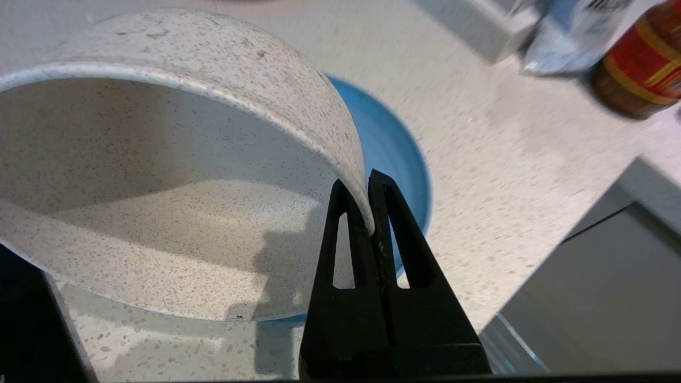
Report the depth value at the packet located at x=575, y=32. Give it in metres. 0.376
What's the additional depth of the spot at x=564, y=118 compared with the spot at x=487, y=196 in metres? 0.071
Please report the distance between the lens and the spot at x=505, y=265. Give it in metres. 0.263
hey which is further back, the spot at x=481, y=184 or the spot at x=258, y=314 spot at x=481, y=184
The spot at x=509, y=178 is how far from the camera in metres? 0.310
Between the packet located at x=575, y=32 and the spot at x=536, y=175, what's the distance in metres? 0.189
